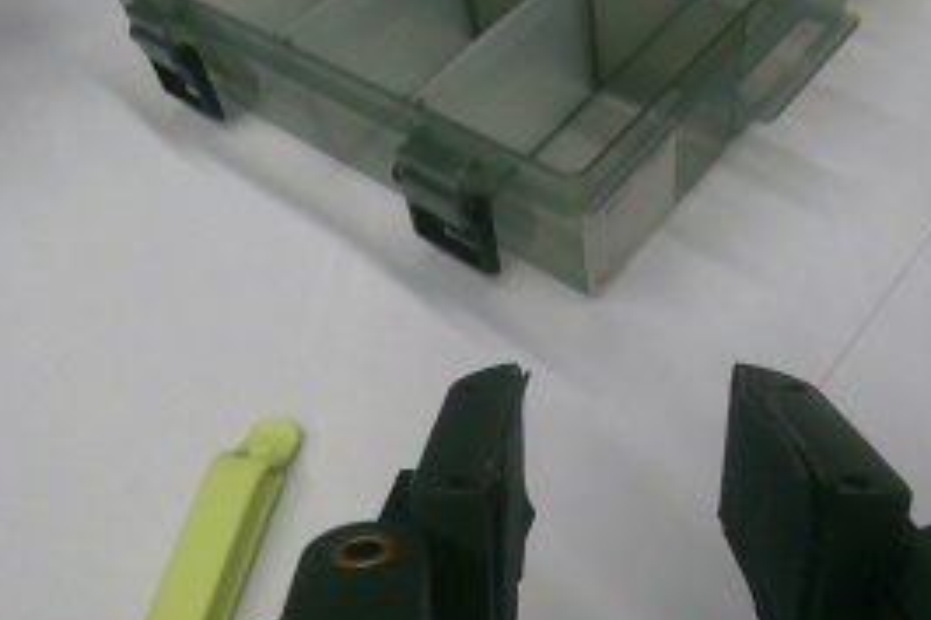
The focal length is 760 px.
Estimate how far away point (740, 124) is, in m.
0.205
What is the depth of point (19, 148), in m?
0.255
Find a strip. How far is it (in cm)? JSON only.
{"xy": [222, 537], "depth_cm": 16.0}
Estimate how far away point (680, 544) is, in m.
0.157
